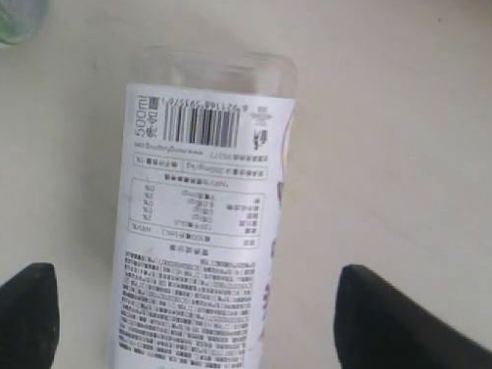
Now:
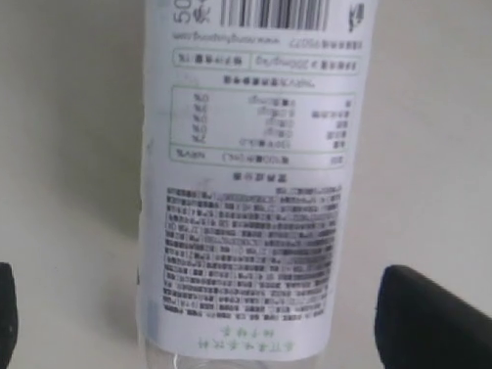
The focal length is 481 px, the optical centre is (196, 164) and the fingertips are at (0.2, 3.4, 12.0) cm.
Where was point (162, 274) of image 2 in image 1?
[119, 317]
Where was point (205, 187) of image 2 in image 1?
[150, 253]
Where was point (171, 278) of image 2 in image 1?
[124, 321]
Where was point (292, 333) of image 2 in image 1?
out of view
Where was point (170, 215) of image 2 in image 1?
[126, 272]
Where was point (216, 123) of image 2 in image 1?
[159, 207]
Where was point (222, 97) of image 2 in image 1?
[163, 189]
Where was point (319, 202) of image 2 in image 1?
[234, 274]
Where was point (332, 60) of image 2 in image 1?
[241, 168]
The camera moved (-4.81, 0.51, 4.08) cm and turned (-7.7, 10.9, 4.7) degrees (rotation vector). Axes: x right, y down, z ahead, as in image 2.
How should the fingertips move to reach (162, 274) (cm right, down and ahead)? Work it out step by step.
In image 1: (119, 317)
Lens distortion: small
With the camera's turn undone = (119, 317) rotated by (7.7, -10.9, -4.7) degrees = (36, 263)
Disparity in x = 36 - 162 = -126 px
Pixels from centre = 36 - 196 = -160 px
Depth = (focal length * move right - pixels from centre * move ahead) / disparity = (481 * (-4.81) - (-160) * 4.08) / (-126) = (-2313.61 - (-652.8)) / (-126) = -1660.81 / (-126) = 13.2 cm
Right of the camera = (x - centre x) * depth / focal length = (162 - 196) * 13.2 / 481 = -0.9 cm
Down from the camera = (y - centre y) * depth / focal length = (274 - 164) * 13.2 / 481 = 3.0 cm
From the fingertips = (right, down, depth) - fingertips = (-0.9, 3.0, 13.2) - (0.2, 3.4, 12.0) = (-1.1, -0.4, 1.2) cm
Between the fingers? maybe
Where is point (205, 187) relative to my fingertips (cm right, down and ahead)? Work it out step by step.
In image 1: (150, 253)
Lens distortion: small
With the camera's turn undone = (150, 253) rotated by (7.7, -10.9, -4.7) degrees = (61, 197)
Disparity in x = 61 - 205 = -144 px
Pixels from centre = 61 - 196 = -135 px
Depth = (focal length * move right - pixels from centre * move ahead) / disparity = (481 * (-4.81) - (-135) * 4.08) / (-144) = (-2313.61 - (-550.8)) / (-144) = -1762.81 / (-144) = 12.2 cm
Right of the camera = (x - centre x) * depth / focal length = (205 - 196) * 12.2 / 481 = 0.2 cm
Down from the camera = (y - centre y) * depth / focal length = (187 - 164) * 12.2 / 481 = 0.6 cm
From the fingertips = (right, down, depth) - fingertips = (0.2, 0.6, 12.2) - (0.2, 3.4, 12.0) = (0.0, -2.8, 0.2) cm
Between the fingers? no
